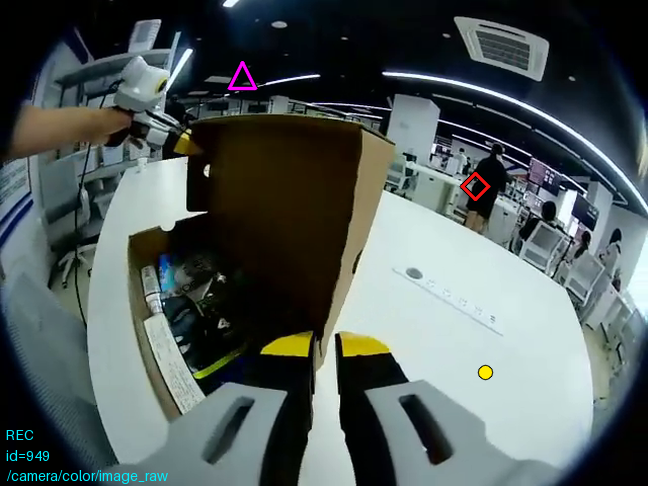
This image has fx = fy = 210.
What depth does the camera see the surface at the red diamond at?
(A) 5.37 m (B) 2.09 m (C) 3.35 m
B
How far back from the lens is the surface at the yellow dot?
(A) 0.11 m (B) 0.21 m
B
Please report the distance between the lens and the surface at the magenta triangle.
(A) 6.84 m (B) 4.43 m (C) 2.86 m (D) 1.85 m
B
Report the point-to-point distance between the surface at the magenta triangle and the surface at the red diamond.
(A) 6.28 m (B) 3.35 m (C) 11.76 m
A
